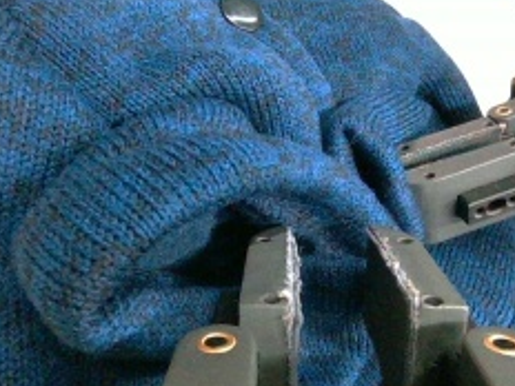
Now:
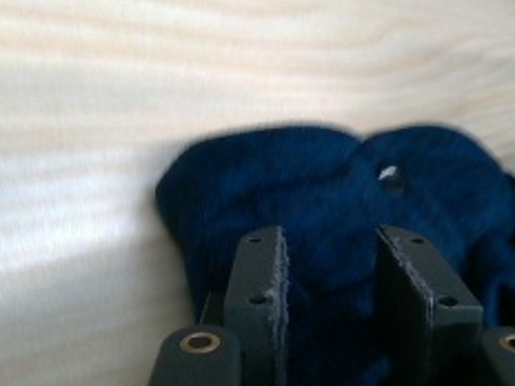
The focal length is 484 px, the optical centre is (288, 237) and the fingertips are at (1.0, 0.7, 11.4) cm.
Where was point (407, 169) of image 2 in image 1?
[264, 8]
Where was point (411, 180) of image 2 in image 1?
[268, 18]
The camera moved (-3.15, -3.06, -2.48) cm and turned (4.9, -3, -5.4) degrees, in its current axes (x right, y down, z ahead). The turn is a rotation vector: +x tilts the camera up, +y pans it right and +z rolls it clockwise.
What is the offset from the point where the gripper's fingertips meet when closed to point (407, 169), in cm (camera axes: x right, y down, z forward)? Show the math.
Same point in image 1: (264, 8)
Lens distortion: small
Without the rotation = (264, 8) rotated by (-4.9, 3, 5.4) degrees = (309, 57)
Disparity in y = 57 - 169 = -112 px
Pixels from centre = 57 - 237 = -180 px
Depth = (focal length × move down - pixels from centre × move ahead) / disparity = (484 × (-3.06) - (-180) × (-2.48)) / (-112) = (-1481.04 - 446.4) / (-112) = -1927.44 / (-112) = 17.2 cm
Right of the camera = (x - centre x) × depth / focal length = (407 - 288) × 17.2 / 484 = 4.2 cm
Down from the camera = (y - centre y) × depth / focal length = (169 - 237) × 17.2 / 484 = -2.4 cm
From the fingertips = (right, down, depth) - fingertips = (4.2, -2.4, 17.2) - (1.0, 0.7, 11.4) = (3.2, -3.1, 5.8) cm
Would the fingertips close on that exact spot? no
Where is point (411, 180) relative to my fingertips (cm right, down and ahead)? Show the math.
Same point in image 1: (268, 18)
Lens distortion: small
Without the rotation = (268, 18) rotated by (-4.9, 3, 5.4) degrees = (312, 66)
Disparity in y = 66 - 180 = -114 px
Pixels from centre = 66 - 237 = -171 px
Depth = (focal length × move down - pixels from centre × move ahead) / disparity = (484 × (-3.06) - (-171) × (-2.48)) / (-114) = (-1481.04 - 424.08) / (-114) = -1905.12 / (-114) = 16.7 cm
Right of the camera = (x - centre x) × depth / focal length = (411 - 288) × 16.7 / 484 = 4.2 cm
Down from the camera = (y - centre y) × depth / focal length = (180 - 237) × 16.7 / 484 = -2.0 cm
From the fingertips = (right, down, depth) - fingertips = (4.2, -2.0, 16.7) - (1.0, 0.7, 11.4) = (3.2, -2.7, 5.3) cm
Would the fingertips close on that exact spot? no
